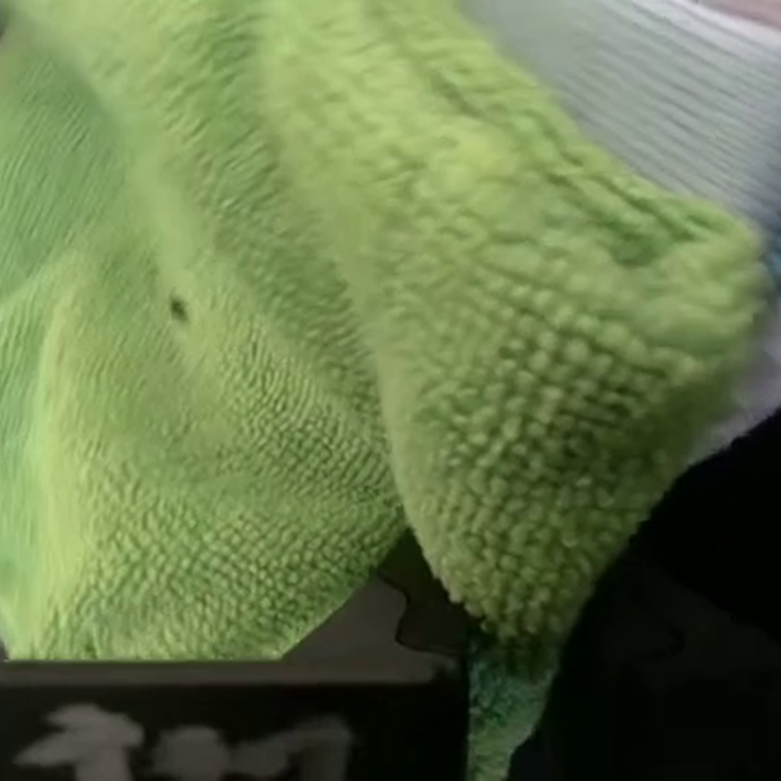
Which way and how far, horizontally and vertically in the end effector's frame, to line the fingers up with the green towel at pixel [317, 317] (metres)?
The alignment correction needed for the green towel at pixel [317, 317] in the gripper's frame is 0.027 m left and 0.029 m up.
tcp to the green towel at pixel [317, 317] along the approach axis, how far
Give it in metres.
Around 0.007 m forward.
